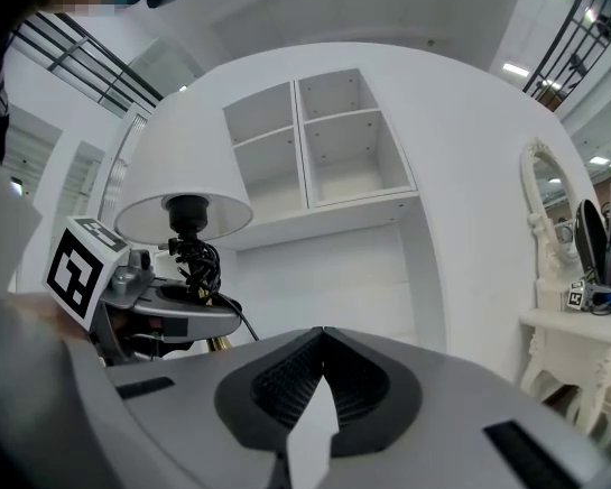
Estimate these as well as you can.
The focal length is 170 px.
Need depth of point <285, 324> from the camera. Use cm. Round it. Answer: Roughly 68 cm.
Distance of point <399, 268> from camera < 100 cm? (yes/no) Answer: Yes.
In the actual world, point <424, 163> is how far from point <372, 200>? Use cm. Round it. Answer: Roughly 49 cm.
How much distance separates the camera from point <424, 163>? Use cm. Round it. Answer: Roughly 62 cm.
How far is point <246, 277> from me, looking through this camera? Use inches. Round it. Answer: Roughly 30 in.
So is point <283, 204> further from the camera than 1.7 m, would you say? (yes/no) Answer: No.
